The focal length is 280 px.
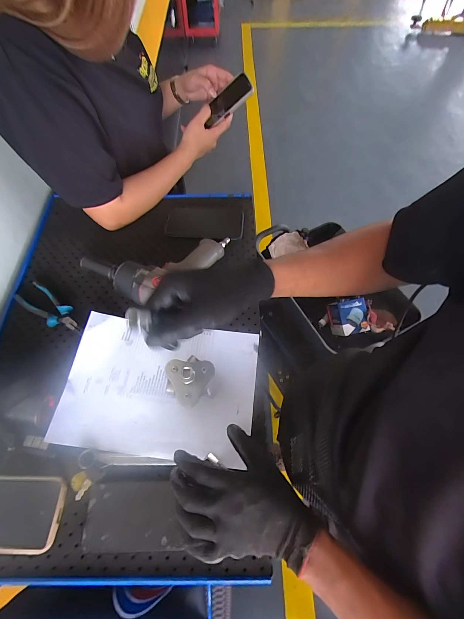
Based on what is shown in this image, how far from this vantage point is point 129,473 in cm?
40.0

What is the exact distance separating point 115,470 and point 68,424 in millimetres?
99

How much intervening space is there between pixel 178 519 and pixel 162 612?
164 millimetres

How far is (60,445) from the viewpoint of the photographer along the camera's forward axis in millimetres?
410

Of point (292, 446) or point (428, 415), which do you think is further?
point (292, 446)

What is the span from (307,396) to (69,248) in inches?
20.83

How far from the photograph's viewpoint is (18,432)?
405 millimetres

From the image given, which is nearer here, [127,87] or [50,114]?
[50,114]

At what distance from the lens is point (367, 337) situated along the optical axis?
2.337 ft

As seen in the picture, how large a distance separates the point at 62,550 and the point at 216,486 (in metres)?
0.226

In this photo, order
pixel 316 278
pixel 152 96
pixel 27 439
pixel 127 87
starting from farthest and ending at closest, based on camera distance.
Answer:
pixel 152 96, pixel 127 87, pixel 27 439, pixel 316 278

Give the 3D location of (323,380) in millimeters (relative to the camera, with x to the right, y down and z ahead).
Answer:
(138, 106, 426)

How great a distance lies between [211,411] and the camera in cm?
44.2

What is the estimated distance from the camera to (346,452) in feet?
1.128

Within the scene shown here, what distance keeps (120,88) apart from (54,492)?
0.678 meters

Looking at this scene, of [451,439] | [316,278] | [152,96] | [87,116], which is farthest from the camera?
[152,96]

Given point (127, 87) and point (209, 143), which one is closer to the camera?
point (127, 87)

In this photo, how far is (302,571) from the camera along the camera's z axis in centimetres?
31.7

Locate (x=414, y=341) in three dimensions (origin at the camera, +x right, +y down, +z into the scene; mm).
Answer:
(202, 36, 315)

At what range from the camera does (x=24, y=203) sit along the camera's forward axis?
611 mm

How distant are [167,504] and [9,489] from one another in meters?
0.212

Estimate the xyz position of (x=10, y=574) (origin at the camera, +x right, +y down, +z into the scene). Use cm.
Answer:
(-27.3, 32.7, 35.1)

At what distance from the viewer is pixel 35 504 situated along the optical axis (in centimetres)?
37.4
